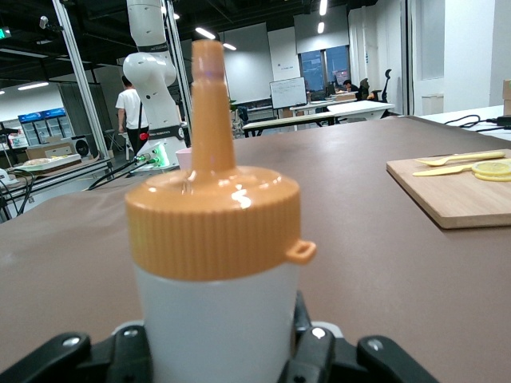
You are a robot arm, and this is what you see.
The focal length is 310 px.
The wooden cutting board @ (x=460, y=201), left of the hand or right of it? Right.
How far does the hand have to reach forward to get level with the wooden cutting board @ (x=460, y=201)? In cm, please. 24.7 cm.
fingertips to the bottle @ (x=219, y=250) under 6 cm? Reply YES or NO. NO.
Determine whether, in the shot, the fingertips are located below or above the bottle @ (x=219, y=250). Below.
